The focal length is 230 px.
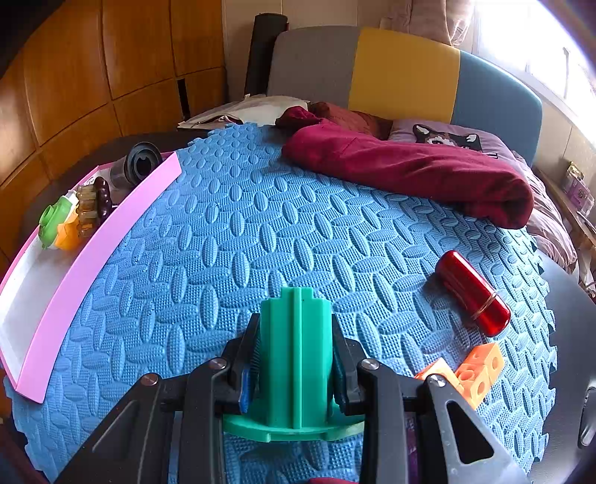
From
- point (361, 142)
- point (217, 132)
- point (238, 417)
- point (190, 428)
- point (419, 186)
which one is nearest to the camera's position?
point (190, 428)

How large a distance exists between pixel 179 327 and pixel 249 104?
68.7cm

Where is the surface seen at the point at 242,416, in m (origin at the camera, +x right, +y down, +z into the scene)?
(-0.020, 0.061, 0.072)

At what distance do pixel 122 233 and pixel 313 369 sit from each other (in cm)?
20.2

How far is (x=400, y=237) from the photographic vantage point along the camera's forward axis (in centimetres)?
17.9

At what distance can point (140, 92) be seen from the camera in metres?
0.672

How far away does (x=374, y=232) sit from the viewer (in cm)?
18.0

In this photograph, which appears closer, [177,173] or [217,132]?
[177,173]

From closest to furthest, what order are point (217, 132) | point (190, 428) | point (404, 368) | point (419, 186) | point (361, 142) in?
point (190, 428)
point (404, 368)
point (419, 186)
point (361, 142)
point (217, 132)

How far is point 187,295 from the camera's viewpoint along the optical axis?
0.463 ft

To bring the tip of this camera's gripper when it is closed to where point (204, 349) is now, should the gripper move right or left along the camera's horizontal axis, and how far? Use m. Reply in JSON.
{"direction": "left", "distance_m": 0.052}

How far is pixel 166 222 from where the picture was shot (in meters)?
0.189

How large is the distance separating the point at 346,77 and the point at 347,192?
29.15 inches

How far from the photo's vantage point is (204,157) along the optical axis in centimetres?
28.1

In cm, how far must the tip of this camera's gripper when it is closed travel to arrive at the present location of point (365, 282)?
5.7

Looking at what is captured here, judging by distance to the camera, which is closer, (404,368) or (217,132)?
(404,368)

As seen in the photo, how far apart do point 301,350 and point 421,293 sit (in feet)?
0.363

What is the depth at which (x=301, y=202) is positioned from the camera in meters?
0.206

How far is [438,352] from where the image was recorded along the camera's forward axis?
0.377 ft

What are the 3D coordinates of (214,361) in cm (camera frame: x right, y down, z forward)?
(-3.1, 4.0, 8.0)

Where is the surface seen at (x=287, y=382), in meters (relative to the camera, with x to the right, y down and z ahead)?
(-0.002, 0.044, 0.074)

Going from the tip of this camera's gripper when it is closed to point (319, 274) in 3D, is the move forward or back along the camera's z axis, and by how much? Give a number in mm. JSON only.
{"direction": "forward", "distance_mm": 24}

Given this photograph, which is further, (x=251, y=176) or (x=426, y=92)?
(x=426, y=92)

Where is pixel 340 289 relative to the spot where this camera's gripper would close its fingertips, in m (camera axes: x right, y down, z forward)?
(0.030, -0.017, 0.017)

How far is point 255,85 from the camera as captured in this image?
2.816 feet

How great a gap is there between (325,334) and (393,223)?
145 millimetres

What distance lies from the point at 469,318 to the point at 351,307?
0.095 m
